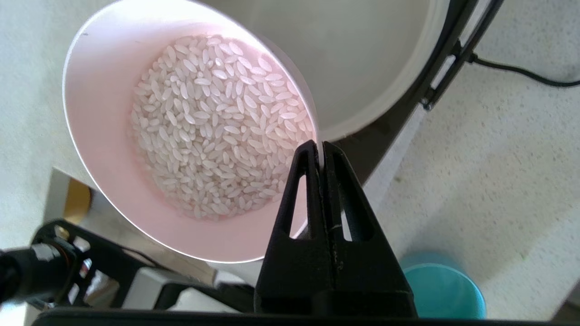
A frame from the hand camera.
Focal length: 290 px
(1) Looking at this photo, what's the depth of the point at (558, 150) in cm?
Solution: 34.5
(2) Which object, the point at (25, 21) or the point at (274, 74), has more distance to the camera?
Solution: point at (25, 21)
(3) I want to know how far the point at (108, 118) is from the camera. Give it in cm.
Solution: 17.5
(4) The point at (512, 106) vs the point at (52, 141), which is nearer the lens?
Solution: point at (512, 106)
(5) Tell me how far into the scene the point at (217, 55) sits, measured from the camera. Give it in cm.
Solution: 16.3
